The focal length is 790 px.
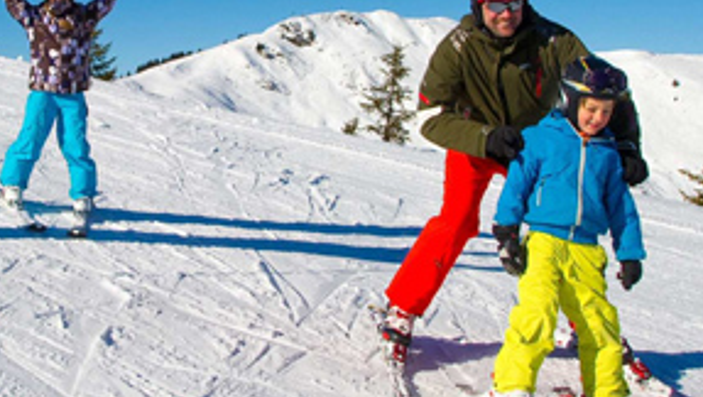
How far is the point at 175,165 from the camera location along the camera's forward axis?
812 cm

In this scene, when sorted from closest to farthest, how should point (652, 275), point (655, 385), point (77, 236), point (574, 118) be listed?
1. point (574, 118)
2. point (655, 385)
3. point (77, 236)
4. point (652, 275)

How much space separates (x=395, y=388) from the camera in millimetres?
3888

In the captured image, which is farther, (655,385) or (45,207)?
(45,207)

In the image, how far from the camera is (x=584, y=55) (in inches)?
160

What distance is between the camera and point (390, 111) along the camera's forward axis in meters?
48.6

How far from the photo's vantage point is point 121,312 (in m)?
4.26

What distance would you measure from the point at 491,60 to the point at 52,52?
2971mm

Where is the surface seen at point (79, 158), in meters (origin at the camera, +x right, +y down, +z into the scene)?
(-1.94, -0.28, 5.41)

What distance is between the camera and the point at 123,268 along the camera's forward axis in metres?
4.95

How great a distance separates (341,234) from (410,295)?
2631 millimetres

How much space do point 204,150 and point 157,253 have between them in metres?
3.74

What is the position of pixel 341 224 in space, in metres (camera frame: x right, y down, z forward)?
(-0.11, 0.22, 7.12)

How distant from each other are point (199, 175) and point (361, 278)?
9.35 ft

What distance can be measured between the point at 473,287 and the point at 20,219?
3293 mm

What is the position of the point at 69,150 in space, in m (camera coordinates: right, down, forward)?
(-2.01, -0.34, 5.39)

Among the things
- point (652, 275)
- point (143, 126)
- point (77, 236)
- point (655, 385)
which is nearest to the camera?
point (655, 385)

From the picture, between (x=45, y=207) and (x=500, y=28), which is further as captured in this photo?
(x=45, y=207)

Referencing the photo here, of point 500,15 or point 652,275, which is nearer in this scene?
point 500,15

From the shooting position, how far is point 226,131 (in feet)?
33.5

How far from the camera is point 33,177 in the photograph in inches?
263

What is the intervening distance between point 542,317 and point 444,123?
40.4 inches

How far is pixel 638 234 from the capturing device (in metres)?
3.84
